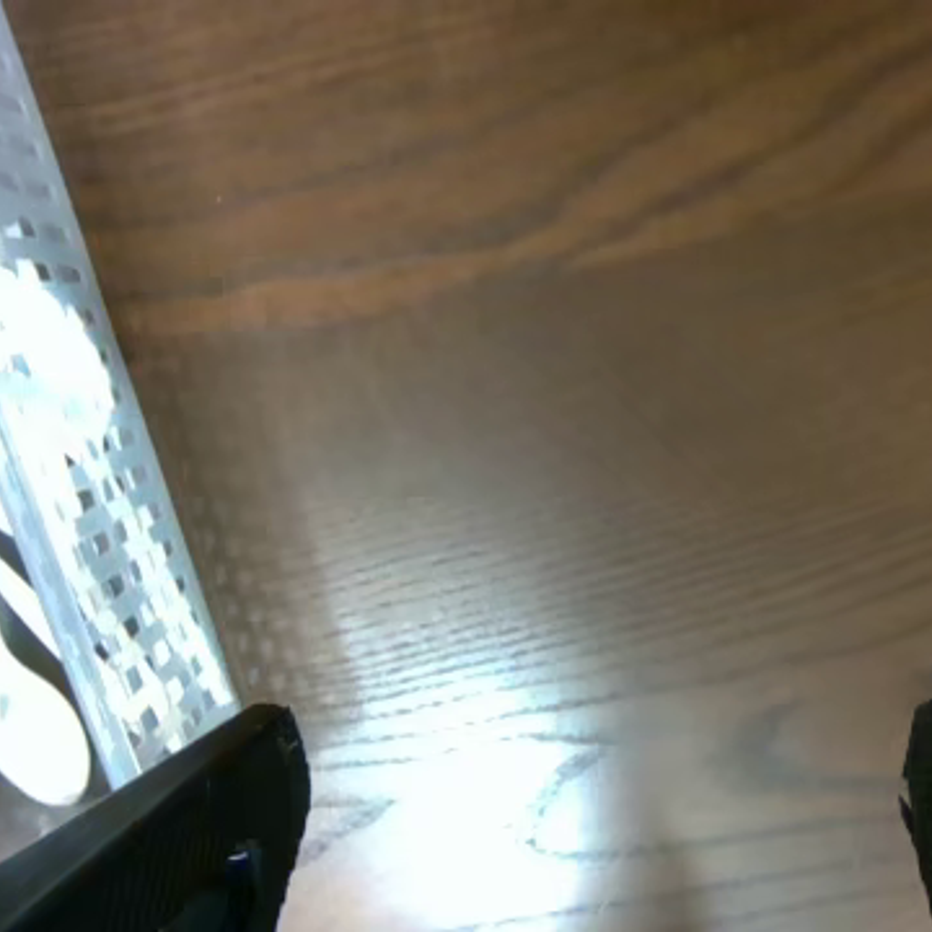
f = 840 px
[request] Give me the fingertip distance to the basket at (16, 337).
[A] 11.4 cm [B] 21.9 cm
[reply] B
